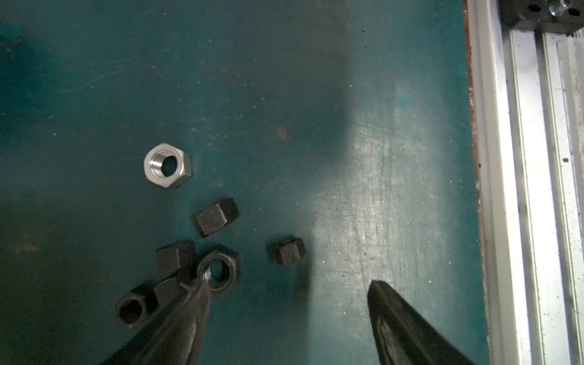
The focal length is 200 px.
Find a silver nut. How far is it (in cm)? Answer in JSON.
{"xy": [163, 151], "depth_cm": 12.4}
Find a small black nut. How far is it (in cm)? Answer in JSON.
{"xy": [175, 256], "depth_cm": 11.1}
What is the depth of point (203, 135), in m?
0.137
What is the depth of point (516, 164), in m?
0.153
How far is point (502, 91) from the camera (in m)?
0.157
